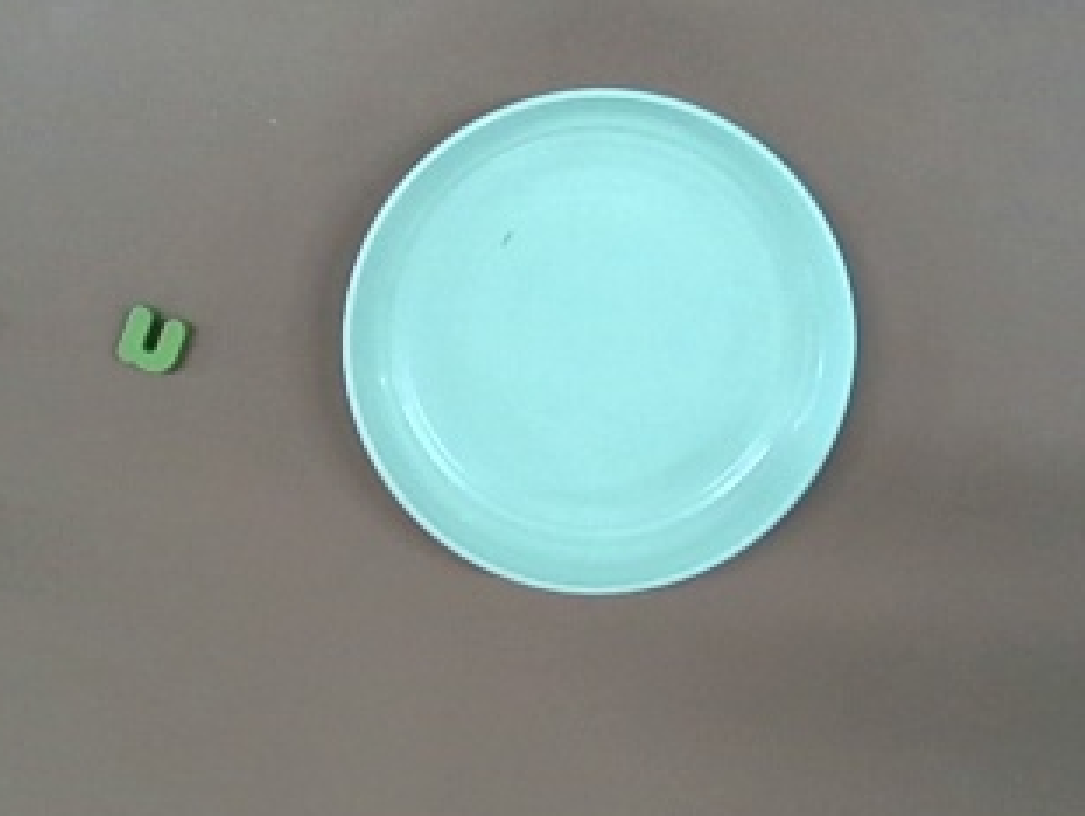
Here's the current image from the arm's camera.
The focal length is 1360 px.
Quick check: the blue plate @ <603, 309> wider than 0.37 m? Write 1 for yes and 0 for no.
0
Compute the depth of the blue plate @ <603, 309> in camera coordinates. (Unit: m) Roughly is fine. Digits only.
0.54
